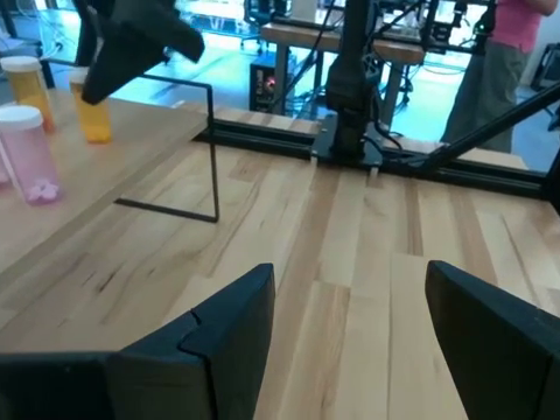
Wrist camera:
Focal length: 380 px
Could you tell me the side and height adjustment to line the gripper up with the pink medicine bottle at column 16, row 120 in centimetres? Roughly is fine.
Left by 19 centimeters, up by 3 centimeters

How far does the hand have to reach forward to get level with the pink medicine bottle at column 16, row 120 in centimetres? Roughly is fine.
14 centimeters

